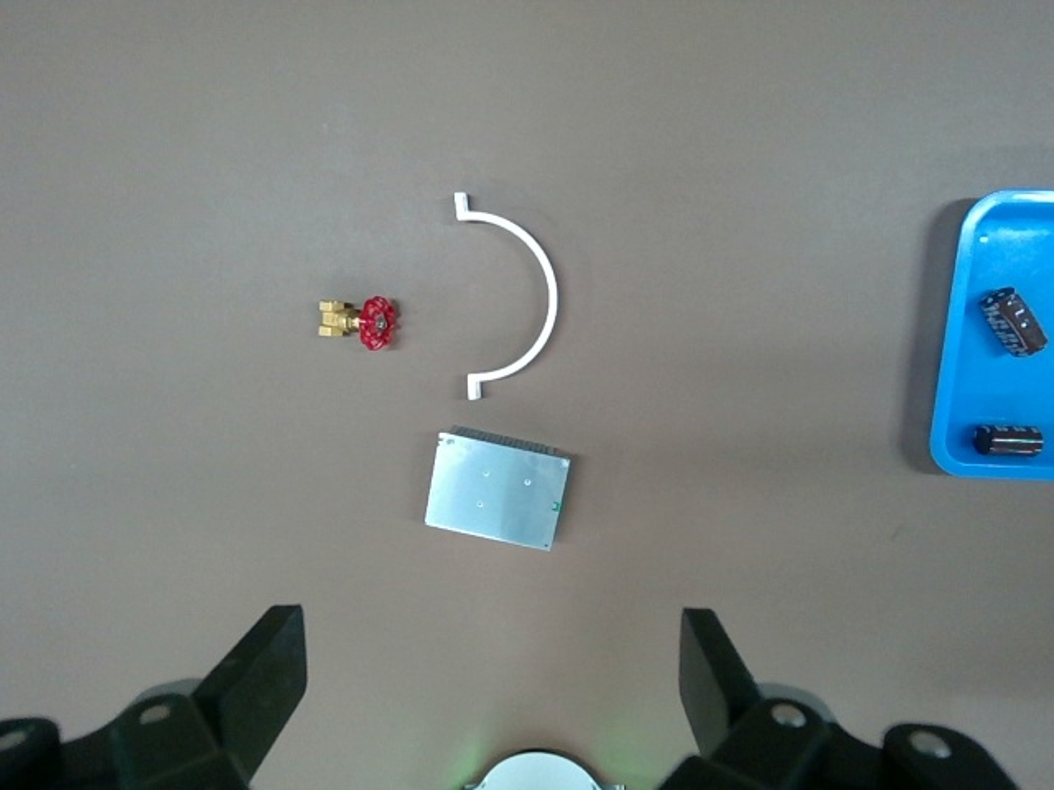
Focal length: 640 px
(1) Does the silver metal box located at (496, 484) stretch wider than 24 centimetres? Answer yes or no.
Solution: no
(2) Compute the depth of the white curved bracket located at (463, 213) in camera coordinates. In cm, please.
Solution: 59.6 centimetres
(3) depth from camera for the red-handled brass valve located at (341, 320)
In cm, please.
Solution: 62.2 centimetres
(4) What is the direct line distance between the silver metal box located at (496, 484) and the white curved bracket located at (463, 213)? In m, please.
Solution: 0.262 metres
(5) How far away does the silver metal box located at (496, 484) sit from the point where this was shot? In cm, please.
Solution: 62.9 centimetres
